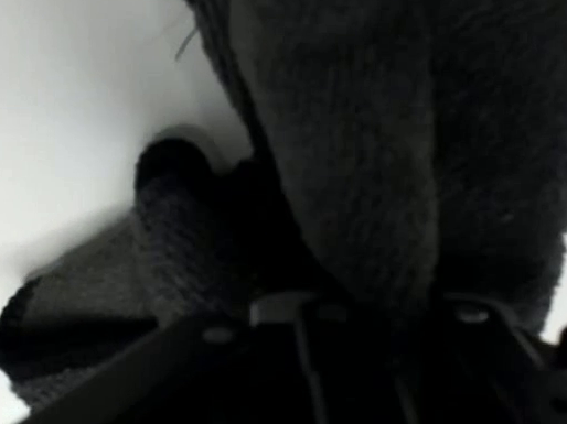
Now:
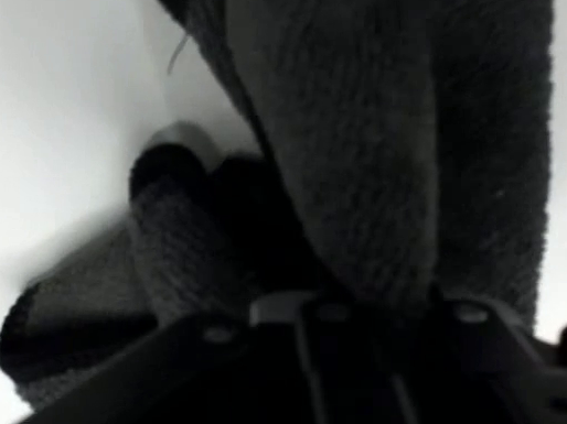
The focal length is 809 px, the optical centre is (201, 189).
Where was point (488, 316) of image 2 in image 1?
on the gripper
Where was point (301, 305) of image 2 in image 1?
on the gripper
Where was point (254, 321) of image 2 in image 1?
on the gripper
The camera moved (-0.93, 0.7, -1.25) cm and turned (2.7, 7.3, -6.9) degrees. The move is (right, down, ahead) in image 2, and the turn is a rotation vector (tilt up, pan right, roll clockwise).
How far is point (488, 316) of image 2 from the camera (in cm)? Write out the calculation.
In image 1: it moves with the camera, so can't triangulate
Estimated depth ≈ 12.7 cm
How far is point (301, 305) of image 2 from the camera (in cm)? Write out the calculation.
In image 1: it moves with the camera, so can't triangulate
Estimated depth ≈ 13.4 cm
